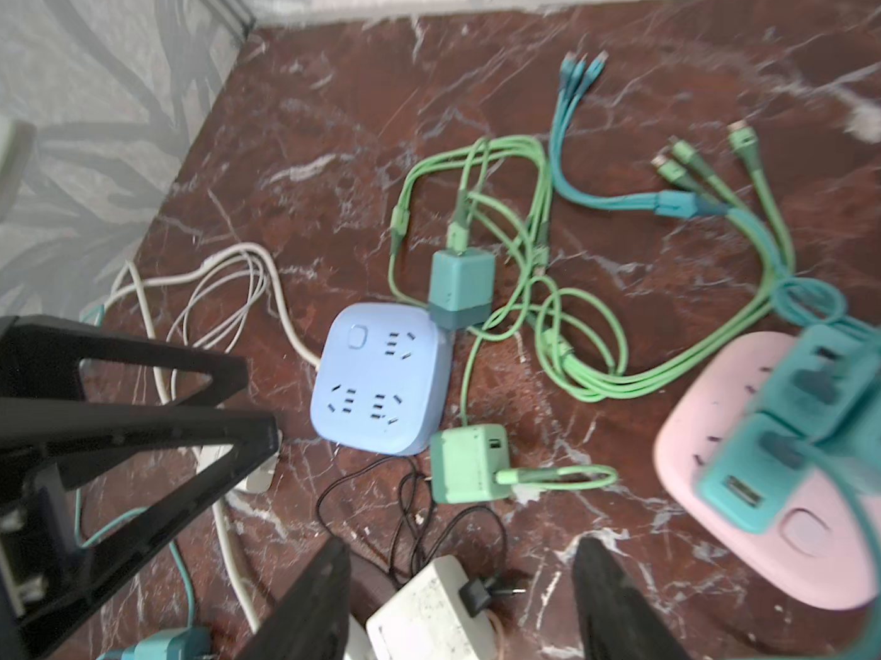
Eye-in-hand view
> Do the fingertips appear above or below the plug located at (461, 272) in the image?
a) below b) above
a)
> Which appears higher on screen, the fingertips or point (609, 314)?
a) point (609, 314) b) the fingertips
a)
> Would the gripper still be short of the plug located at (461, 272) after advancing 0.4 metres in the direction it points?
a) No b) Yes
a)
